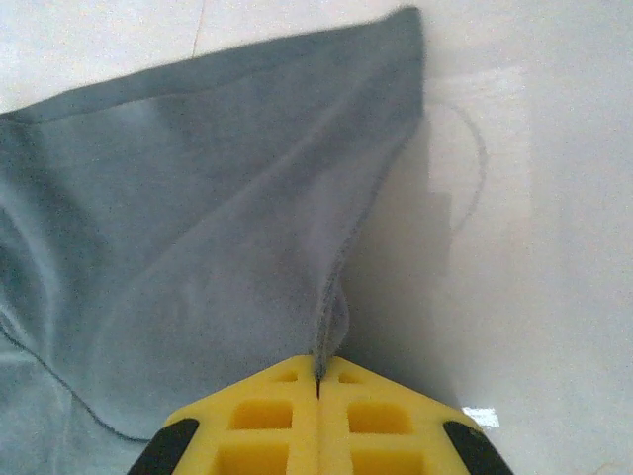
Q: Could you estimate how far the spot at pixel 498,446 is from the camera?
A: ~0.176 meters.
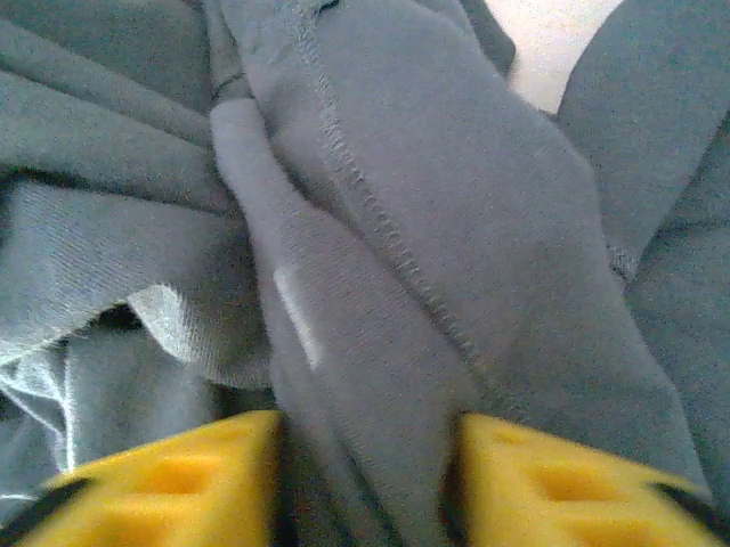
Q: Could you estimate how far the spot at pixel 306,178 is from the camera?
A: ~0.097 meters.
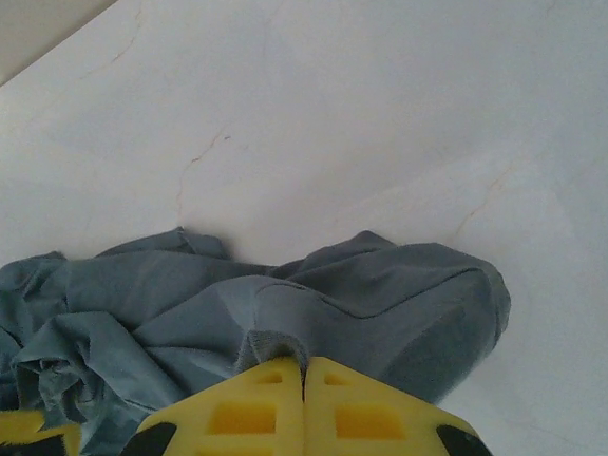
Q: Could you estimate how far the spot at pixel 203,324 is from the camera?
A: ~0.365 meters.
